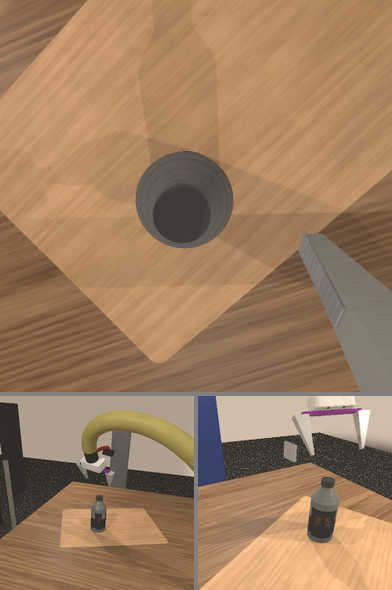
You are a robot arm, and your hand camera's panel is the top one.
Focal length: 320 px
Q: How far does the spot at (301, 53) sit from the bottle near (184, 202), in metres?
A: Approximately 0.218 m.
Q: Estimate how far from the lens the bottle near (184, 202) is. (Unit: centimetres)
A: Approximately 16.6 cm.
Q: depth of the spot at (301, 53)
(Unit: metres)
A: Approximately 0.304 m.
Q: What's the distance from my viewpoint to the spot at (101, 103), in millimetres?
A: Approximately 308 mm.
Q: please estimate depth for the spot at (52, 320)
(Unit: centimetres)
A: Approximately 33.9 cm.
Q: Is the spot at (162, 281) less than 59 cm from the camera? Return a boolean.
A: True
